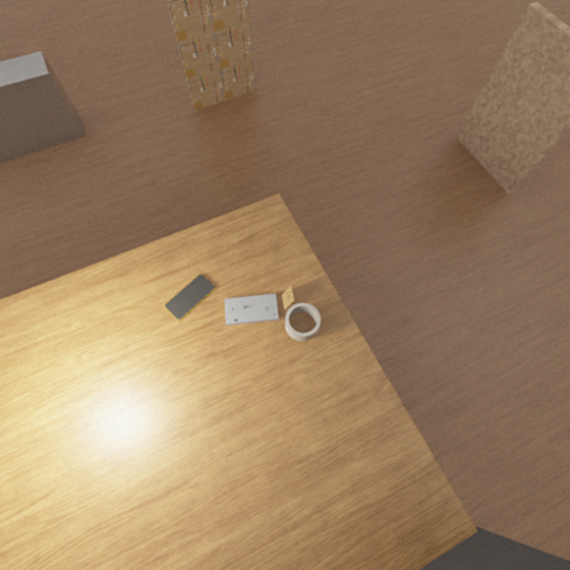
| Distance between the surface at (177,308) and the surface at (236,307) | 16 cm |
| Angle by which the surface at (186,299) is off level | 0 degrees |
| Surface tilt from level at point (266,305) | 3 degrees |
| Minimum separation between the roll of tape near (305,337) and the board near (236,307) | 2 cm |
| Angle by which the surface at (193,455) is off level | 0 degrees |
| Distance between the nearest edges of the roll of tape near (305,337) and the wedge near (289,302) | 1 cm |
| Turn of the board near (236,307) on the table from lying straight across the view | 7 degrees |
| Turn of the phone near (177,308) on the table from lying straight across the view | 47 degrees |
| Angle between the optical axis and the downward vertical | 25 degrees |
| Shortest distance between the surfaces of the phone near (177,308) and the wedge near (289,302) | 19 cm |
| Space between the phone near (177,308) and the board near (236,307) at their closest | 4 cm |
